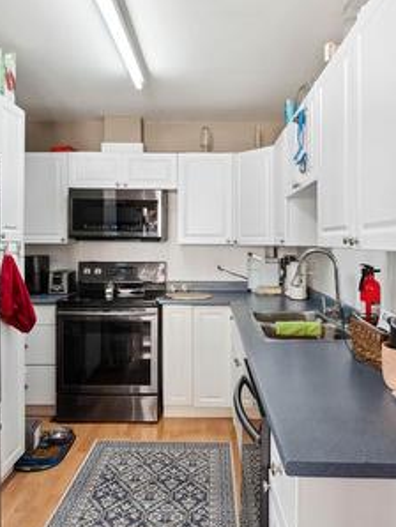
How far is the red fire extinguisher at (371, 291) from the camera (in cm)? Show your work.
Endpoints: (370, 264), (370, 322)
Physical size ~ 27.1 cm
Apparent size = 322 - 264 = 58 px
Focal length ~ 430 px
Depth = focal length * physical size / apparent size = 430 * 27.1 / 58 = 200.9 cm
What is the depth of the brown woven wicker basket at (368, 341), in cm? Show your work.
Endpoints: (350, 316), (380, 367)
Physical size ~ 22.2 cm
Apparent size = sqrt((380 - 350)**2 + (367 - 316)**2) = 59 px
Depth = focal length * physical size / apparent size = 430 * 22.2 / 59 = 161.8 cm
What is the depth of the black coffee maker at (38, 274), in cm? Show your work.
Endpoints: (37, 254), (37, 294)
Physical size ~ 34.5 cm
Apparent size = 294 - 254 = 40 px
Depth = focal length * physical size / apparent size = 430 * 34.5 / 40 = 370.9 cm
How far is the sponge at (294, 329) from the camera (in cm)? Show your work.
Endpoints: (272, 327), (323, 327)
Physical size ~ 25.8 cm
Apparent size = 323 - 272 = 51 px
Depth = focal length * physical size / apparent size = 430 * 25.8 / 51 = 217.5 cm
